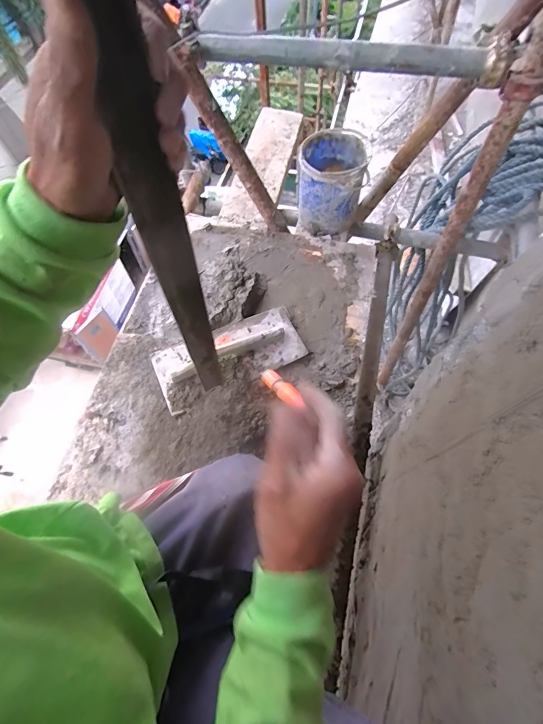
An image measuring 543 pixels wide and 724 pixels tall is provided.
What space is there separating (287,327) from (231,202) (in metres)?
0.492

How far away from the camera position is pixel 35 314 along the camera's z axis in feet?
0.901

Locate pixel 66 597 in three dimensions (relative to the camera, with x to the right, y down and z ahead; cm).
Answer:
(-15.4, 17.7, 27.8)

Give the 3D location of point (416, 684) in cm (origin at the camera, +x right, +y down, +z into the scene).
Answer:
(16.6, 36.8, 42.5)

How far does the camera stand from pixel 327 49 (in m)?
0.751

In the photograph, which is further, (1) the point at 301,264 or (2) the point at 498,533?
(1) the point at 301,264

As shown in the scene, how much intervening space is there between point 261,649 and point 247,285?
78.6 cm

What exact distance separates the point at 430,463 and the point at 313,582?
0.362m

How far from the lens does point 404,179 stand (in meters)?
2.488

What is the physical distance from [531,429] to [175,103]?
356 millimetres

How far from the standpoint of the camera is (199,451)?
2.445 feet

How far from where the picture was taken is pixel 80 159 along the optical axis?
186mm

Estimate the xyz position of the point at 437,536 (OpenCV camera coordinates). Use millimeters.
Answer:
(205, 215, 458)

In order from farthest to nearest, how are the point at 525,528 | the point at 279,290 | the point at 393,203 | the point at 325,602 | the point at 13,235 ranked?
the point at 393,203, the point at 279,290, the point at 525,528, the point at 325,602, the point at 13,235

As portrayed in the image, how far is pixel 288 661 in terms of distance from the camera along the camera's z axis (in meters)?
0.223

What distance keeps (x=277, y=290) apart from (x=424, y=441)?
1.775 ft

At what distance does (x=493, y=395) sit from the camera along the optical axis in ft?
1.281

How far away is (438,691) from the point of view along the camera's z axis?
0.375 m

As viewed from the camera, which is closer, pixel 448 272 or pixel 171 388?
pixel 171 388

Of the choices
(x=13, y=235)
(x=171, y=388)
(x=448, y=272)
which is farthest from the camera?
(x=448, y=272)

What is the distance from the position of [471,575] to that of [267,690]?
237 mm

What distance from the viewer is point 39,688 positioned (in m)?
0.202

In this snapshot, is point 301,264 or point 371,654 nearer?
point 371,654
